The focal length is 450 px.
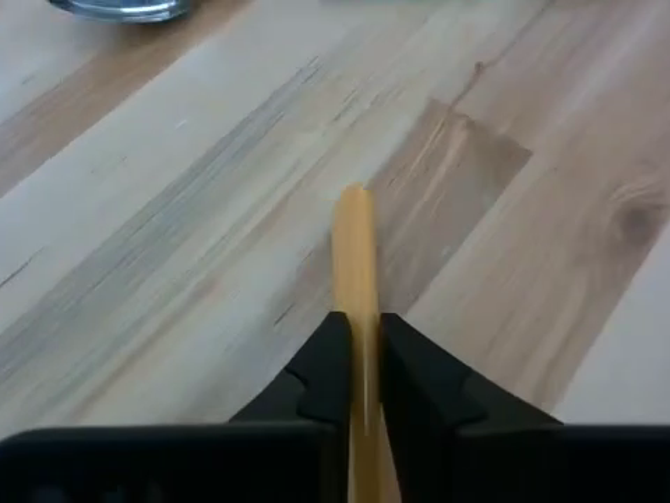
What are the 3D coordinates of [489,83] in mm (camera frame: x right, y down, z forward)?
(55, -60, 164)

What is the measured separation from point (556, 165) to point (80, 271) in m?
0.15

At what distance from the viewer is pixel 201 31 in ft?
0.60

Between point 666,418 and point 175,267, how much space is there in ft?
0.45

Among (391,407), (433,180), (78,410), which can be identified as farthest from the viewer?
(433,180)

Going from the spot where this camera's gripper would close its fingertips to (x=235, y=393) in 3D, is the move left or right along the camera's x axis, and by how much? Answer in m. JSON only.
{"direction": "left", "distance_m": 0.034}

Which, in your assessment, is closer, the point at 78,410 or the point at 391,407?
the point at 391,407

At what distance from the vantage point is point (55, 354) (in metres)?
0.13

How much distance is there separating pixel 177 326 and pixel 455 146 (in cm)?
10.5

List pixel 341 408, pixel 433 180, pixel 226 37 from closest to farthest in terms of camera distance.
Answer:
1. pixel 341 408
2. pixel 433 180
3. pixel 226 37

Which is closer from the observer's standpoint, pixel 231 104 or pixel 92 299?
pixel 92 299

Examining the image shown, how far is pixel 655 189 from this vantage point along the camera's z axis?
14.2 centimetres

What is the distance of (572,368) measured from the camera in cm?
11.9

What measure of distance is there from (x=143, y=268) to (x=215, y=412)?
0.163 ft

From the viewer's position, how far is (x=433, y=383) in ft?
0.23

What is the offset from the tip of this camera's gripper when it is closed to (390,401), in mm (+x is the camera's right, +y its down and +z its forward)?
(3, 8, -25)

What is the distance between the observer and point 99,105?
0.17 metres

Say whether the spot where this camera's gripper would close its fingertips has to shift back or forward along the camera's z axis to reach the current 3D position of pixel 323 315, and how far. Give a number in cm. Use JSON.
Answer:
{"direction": "forward", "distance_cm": 1.8}

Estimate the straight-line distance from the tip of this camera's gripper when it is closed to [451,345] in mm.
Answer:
28

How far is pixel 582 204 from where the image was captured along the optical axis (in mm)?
140

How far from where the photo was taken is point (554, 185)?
0.14 m

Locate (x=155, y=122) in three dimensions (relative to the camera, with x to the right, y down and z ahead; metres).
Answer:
(-0.065, -0.047, 0.162)

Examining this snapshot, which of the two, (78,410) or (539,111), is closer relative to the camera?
(78,410)

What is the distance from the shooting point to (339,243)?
132 mm

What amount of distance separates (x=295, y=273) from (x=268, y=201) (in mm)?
27

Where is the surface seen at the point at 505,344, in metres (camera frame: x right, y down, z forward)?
(0.046, 0.025, 0.122)
